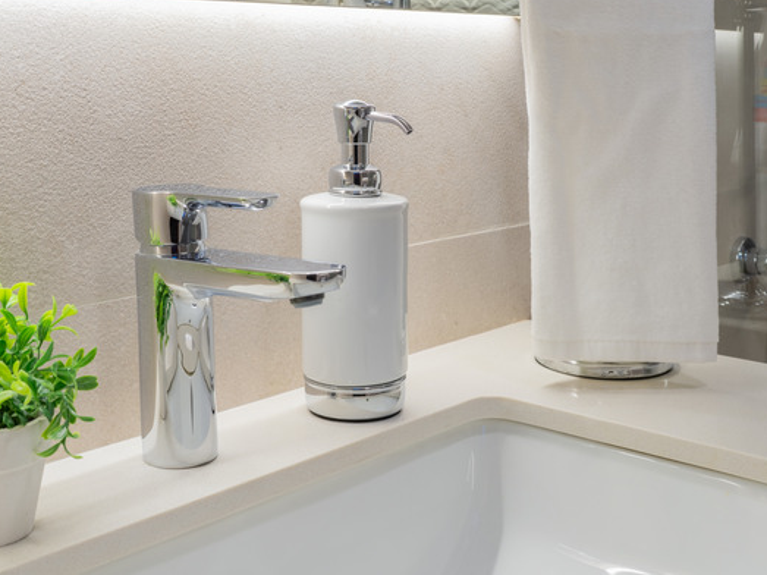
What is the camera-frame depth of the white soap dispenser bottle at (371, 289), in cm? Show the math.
Opposite edges: (357, 99), (351, 422)
Physical span parallel to the image plane ≈ 26.8 cm
Apparent span = √((357 - 351)² + (422 - 99)²) = 323 px
Focal length ≈ 1000 px
Distance from the camera = focal length · physical span / apparent span = 1000 · 26.8 / 323 = 83.0 cm
